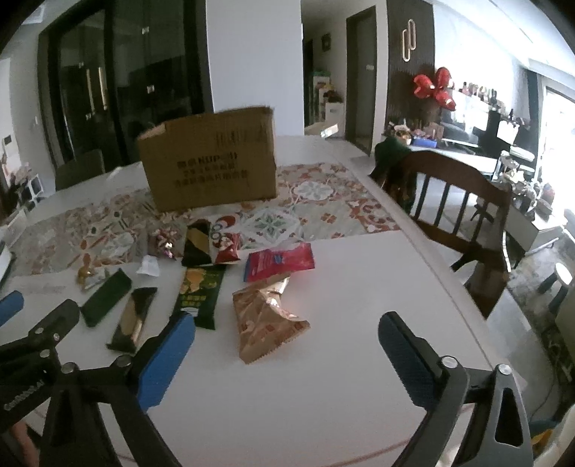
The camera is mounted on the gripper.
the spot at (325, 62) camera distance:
3259 millimeters
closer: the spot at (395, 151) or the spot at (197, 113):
the spot at (395, 151)
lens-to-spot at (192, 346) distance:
189 millimeters
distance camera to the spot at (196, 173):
351 millimeters
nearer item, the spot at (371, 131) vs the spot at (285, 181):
the spot at (285, 181)
